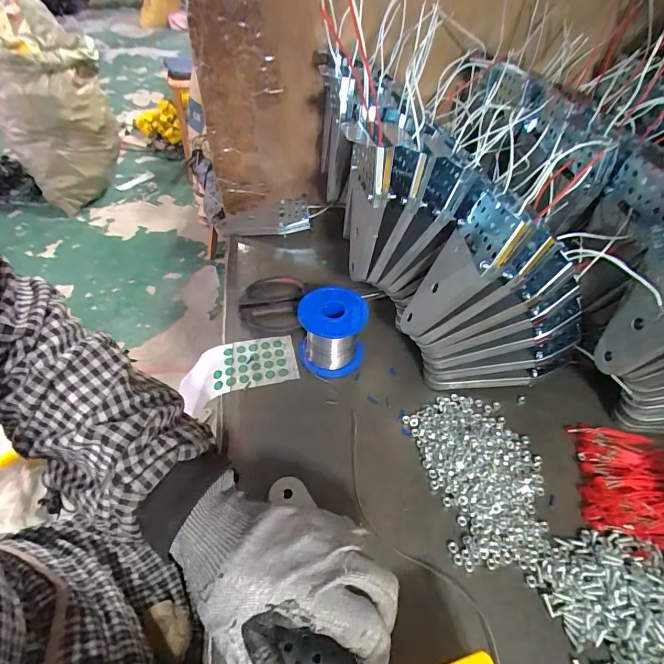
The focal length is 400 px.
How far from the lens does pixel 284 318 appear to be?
45.8 centimetres

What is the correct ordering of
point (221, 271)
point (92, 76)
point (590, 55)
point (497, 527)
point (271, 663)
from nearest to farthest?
point (271, 663) → point (497, 527) → point (590, 55) → point (221, 271) → point (92, 76)

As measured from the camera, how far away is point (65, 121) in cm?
201.9

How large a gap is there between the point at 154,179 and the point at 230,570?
2.68 m

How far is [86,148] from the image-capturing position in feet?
6.97

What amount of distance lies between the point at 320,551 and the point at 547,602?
175 millimetres

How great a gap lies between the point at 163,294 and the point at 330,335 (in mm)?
1601

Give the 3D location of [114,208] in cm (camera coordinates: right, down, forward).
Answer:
(-122.5, -69.7, 225.2)

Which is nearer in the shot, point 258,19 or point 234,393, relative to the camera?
point 234,393

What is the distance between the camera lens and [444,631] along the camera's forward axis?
26.3 cm

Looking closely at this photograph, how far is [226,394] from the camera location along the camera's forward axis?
388 mm

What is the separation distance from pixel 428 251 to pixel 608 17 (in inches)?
16.63

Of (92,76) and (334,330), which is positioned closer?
(334,330)

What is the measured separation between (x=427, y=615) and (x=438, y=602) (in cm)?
1.1

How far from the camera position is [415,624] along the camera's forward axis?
10.56 inches

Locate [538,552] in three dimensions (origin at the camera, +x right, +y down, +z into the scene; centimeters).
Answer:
(15.4, 16.5, 29.9)

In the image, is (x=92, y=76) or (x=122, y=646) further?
(x=92, y=76)

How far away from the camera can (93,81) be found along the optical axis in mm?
2186

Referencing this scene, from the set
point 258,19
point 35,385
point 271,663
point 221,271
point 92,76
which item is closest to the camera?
point 271,663

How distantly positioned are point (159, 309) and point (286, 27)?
1477 mm

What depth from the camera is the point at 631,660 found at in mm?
250

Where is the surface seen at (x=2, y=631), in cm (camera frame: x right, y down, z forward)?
(-15.2, 13.8, 18.5)

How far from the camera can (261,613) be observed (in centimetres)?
21.2
